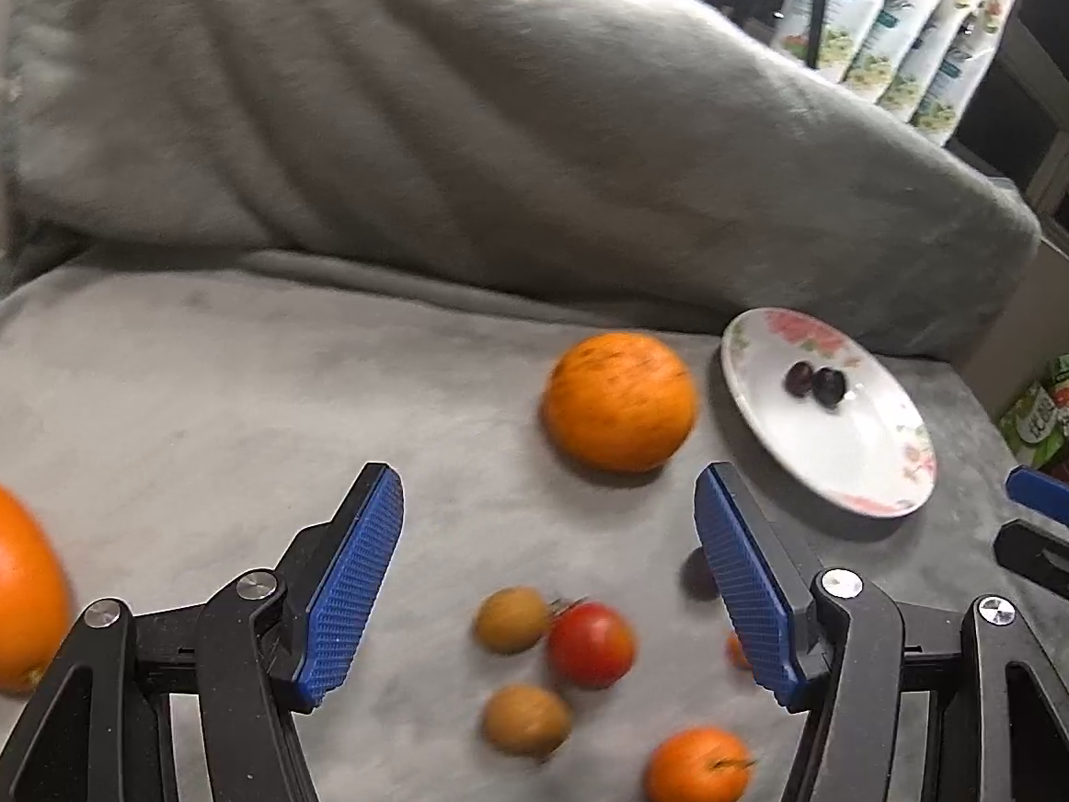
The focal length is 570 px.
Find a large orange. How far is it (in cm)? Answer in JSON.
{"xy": [618, 406], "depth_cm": 24.6}
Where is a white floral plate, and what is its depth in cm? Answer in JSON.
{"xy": [864, 452], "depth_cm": 34.2}
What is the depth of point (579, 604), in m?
0.198
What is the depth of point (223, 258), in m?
0.285
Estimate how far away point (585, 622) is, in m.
0.187
